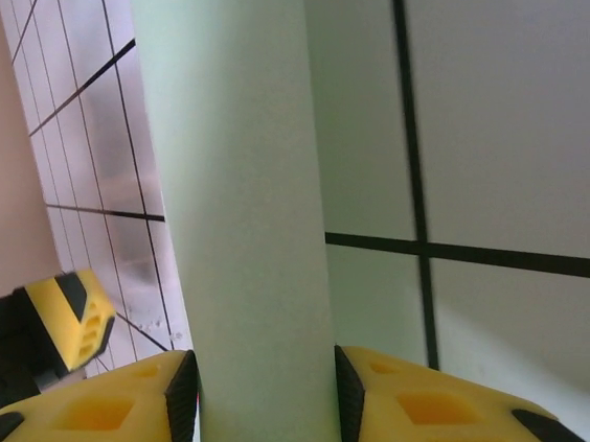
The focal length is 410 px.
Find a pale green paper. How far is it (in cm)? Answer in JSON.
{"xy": [221, 33], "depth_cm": 7.1}
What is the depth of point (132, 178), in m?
0.276
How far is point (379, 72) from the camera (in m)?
0.107
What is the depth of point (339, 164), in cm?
12.5
